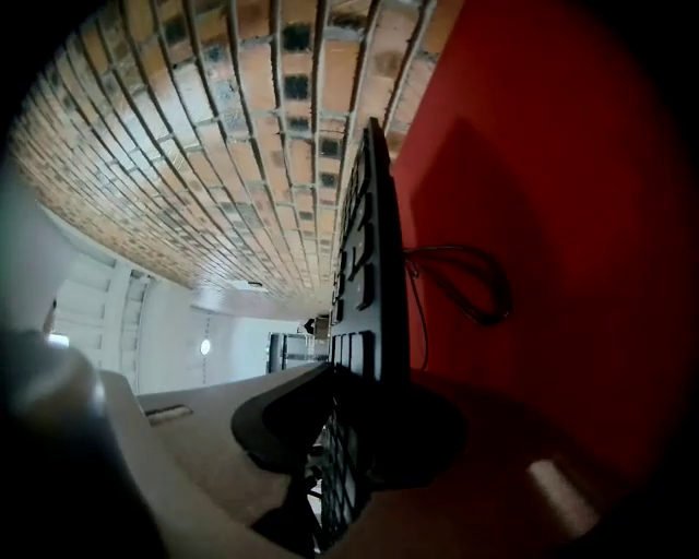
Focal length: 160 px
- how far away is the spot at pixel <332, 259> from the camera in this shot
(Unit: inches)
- 29.9 in
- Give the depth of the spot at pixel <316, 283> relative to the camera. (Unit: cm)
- 113.5 cm
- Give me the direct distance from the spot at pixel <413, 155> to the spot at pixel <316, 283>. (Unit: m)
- 1.008 m
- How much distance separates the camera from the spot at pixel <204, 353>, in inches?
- 173.0 in
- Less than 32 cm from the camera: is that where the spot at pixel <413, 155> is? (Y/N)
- Y
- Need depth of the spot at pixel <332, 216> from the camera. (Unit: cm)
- 46.9 cm
